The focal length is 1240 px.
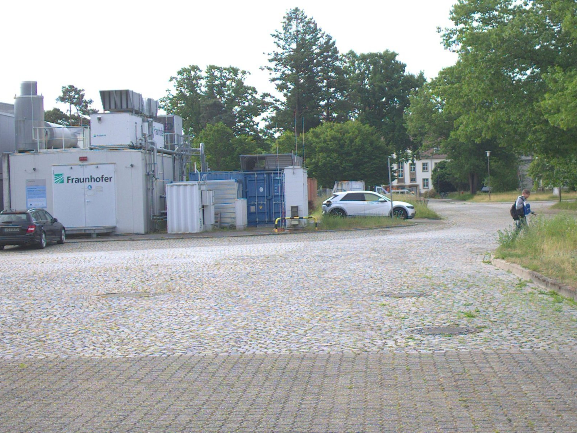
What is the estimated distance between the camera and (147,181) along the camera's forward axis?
167ft

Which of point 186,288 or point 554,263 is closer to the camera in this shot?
point 186,288

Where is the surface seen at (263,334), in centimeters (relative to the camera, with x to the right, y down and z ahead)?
(-27, 125, 1328)

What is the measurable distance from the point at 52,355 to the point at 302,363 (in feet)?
8.54

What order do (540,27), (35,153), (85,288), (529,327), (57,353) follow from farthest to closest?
(540,27) > (35,153) > (85,288) > (529,327) > (57,353)

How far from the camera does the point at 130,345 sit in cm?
1261

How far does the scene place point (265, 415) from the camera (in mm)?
8447

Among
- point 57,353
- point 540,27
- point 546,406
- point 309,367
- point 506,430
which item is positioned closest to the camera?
point 506,430

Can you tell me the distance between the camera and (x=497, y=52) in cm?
6970

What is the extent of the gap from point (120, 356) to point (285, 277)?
12143mm

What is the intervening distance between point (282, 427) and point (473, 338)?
4.92m

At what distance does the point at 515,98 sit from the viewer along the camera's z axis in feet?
239

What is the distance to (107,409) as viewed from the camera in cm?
885

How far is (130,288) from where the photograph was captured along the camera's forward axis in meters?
21.2

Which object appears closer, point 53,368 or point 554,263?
point 53,368

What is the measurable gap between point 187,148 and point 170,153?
535 centimetres

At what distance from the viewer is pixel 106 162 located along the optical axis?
50.9 metres

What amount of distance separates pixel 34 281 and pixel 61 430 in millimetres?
15403

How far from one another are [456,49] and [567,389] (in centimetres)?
7089

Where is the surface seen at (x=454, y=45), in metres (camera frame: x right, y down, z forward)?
(10.55, -10.82, 78.62)

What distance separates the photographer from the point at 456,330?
13358mm

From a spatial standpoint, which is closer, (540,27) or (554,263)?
(554,263)

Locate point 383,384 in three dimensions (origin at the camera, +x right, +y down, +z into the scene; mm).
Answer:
(745, 1307, 9701)
